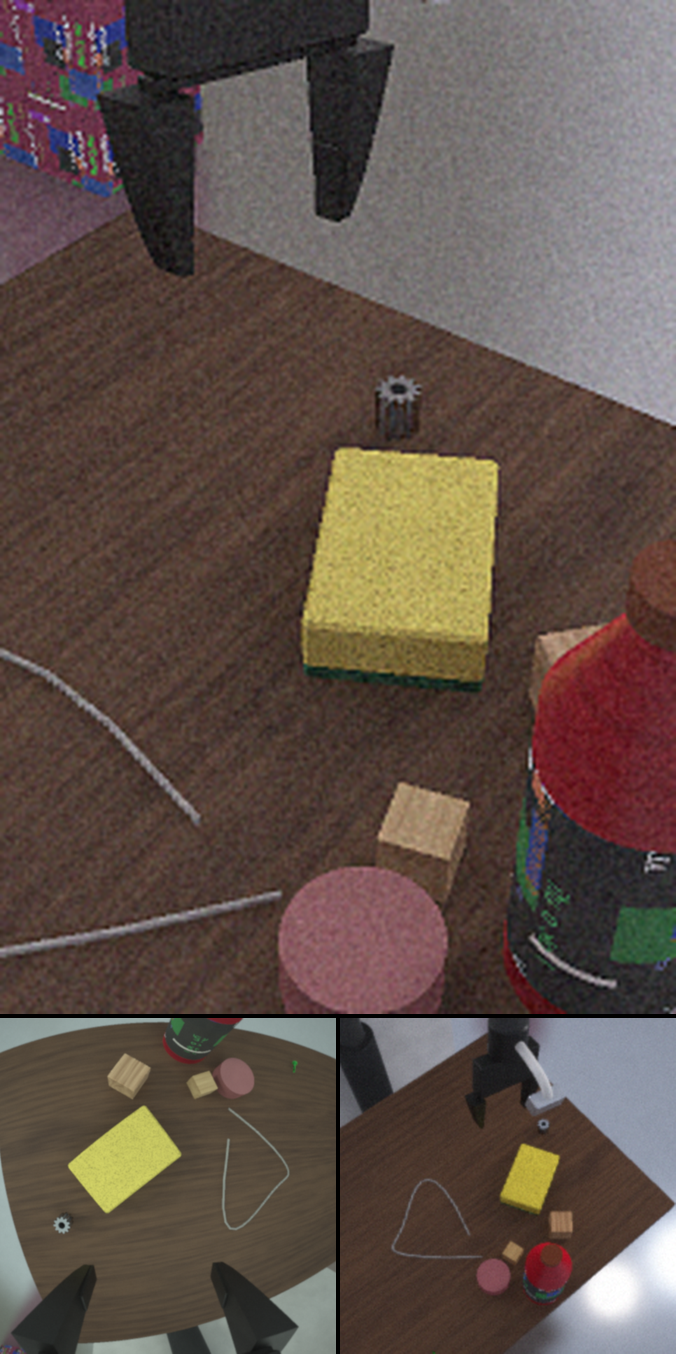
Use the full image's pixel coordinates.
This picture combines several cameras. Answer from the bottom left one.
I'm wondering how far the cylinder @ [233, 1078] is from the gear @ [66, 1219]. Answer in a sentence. The distance separating the gear @ [66, 1219] and the cylinder @ [233, 1078] is roughly 28.5cm.
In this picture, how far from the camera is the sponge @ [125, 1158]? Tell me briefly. The sponge @ [125, 1158] sits 22.8cm from the camera.
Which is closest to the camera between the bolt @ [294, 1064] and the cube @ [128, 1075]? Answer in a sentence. Of the bolt @ [294, 1064] and the cube @ [128, 1075], the camera is closer to the cube.
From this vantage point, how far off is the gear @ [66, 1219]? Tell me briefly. The gear @ [66, 1219] sits 23.0cm from the camera.
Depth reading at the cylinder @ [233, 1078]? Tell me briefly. By my estimate, the cylinder @ [233, 1078] is 24.6cm from the camera.
